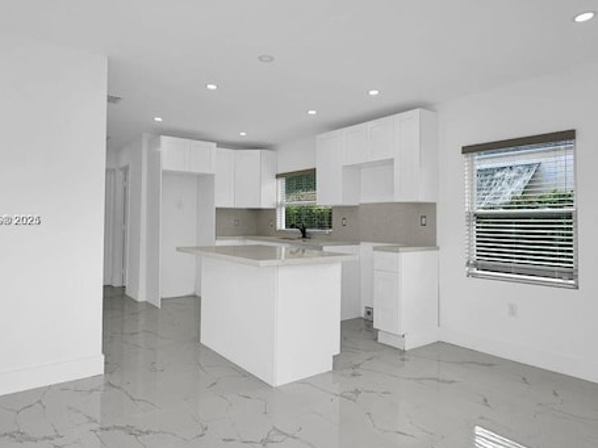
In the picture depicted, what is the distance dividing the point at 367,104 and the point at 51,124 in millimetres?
3162

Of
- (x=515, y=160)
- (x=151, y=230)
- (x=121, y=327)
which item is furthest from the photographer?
(x=151, y=230)

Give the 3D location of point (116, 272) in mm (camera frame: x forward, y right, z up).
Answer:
(7371, -3352, -888)

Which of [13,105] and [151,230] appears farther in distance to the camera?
[151,230]

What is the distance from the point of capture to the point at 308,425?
255cm

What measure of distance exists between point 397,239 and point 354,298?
986 mm

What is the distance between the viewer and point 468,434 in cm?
249

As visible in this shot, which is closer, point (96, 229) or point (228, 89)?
point (96, 229)

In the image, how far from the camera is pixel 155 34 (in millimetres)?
2935

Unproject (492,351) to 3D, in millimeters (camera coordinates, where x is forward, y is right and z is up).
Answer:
(4016, 1876, -1239)

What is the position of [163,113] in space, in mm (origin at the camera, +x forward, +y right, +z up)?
(5068, -1709, 1393)

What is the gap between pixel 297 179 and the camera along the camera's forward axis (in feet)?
21.9

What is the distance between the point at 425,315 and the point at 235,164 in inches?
153

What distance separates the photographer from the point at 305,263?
3.17m

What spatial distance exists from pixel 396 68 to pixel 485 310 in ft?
8.18

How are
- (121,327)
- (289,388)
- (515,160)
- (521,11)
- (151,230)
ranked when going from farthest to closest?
(151,230), (121,327), (515,160), (289,388), (521,11)

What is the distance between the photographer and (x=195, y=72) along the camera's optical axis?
368cm

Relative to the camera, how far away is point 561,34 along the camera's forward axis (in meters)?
2.93

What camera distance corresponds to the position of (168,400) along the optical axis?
285 centimetres

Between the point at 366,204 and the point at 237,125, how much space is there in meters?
2.11

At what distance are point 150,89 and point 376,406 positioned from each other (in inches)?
142

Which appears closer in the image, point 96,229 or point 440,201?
point 96,229

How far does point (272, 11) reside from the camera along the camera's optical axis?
2.60 metres
